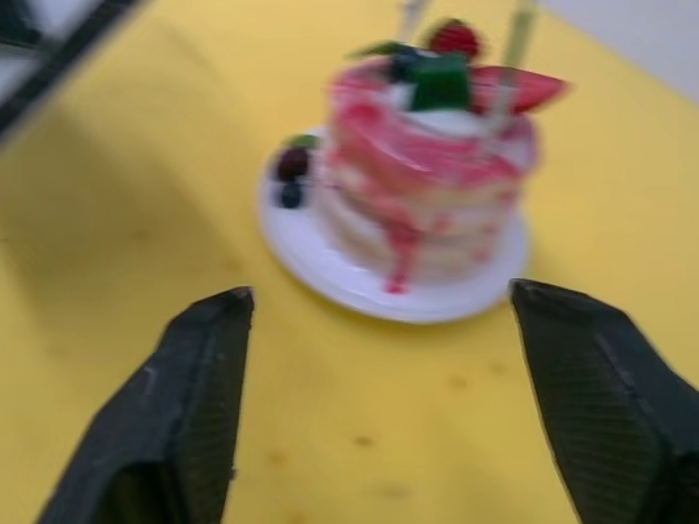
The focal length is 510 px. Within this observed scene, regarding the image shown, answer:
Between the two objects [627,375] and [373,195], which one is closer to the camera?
[627,375]

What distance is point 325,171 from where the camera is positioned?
20.1 centimetres

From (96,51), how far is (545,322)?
12.7cm

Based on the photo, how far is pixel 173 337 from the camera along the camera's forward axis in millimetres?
75

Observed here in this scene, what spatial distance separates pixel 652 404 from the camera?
2.52 inches

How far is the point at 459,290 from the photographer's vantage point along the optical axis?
20.3 cm

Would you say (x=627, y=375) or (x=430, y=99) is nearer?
(x=627, y=375)

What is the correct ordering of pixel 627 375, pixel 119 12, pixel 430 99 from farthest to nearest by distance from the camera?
pixel 430 99 → pixel 119 12 → pixel 627 375

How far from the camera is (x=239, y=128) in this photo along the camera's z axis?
0.873 feet

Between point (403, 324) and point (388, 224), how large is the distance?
0.154 ft

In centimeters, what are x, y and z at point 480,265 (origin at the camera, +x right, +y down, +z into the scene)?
(5.2, 0.2, 20.6)

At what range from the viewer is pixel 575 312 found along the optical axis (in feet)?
0.265

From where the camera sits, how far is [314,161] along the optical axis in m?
0.221

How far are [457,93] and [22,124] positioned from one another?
0.424 ft

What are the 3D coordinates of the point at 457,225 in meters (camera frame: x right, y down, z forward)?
(0.038, -0.013, 0.181)

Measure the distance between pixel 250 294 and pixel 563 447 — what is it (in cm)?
6.3

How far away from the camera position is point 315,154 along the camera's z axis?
225 mm

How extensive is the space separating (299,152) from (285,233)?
0.039 m

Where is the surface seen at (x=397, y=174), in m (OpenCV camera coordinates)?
(0.016, -0.029, 0.171)

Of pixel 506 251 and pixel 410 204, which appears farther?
pixel 506 251

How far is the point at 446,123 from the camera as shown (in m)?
0.168

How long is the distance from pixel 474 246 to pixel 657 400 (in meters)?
0.133

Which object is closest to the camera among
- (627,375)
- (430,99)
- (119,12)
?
(627,375)
